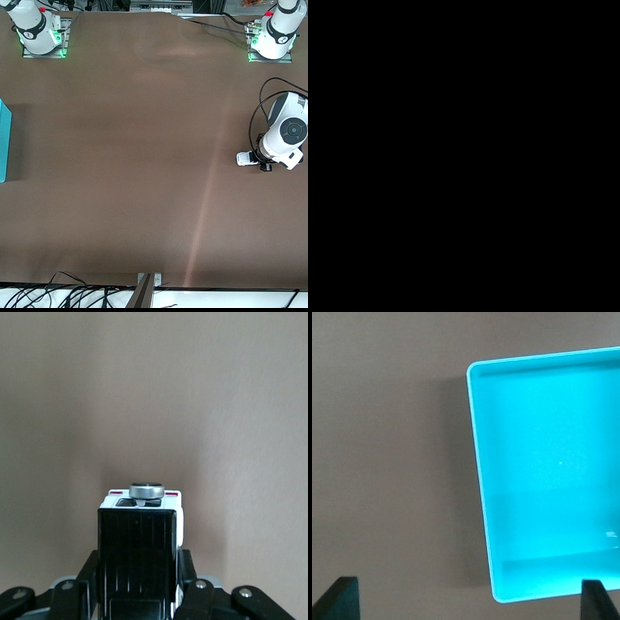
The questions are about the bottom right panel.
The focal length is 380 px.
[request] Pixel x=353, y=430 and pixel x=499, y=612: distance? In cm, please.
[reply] approx. 37.3 centimeters
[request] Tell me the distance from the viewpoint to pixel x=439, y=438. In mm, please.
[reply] approx. 577 millimeters
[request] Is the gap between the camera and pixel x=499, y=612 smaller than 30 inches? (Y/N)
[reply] Y
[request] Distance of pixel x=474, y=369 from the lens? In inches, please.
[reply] approx. 18.7 inches
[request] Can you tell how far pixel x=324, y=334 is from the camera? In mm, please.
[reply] approx. 555 millimeters
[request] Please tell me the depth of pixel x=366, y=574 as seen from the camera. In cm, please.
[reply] approx. 62.8 centimeters
